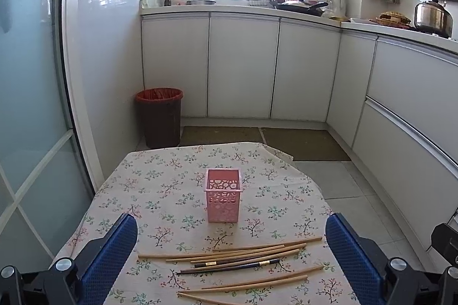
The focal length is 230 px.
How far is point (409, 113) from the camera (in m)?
0.727
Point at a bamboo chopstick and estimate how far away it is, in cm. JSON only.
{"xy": [194, 297], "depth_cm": 34.4}
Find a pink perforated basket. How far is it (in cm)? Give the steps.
Pixel: (223, 205)
Opposite edges: (223, 168), (223, 222)
Apparent span = 222 - 168 = 54 px
Physical span ≈ 12.2 cm
Distance = focal length · physical span / apparent span = 230 · 12.2 / 54 = 52.0 cm
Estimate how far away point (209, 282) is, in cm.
37.8
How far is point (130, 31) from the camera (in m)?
1.006
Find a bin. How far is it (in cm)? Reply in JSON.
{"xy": [158, 105], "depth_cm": 111.6}
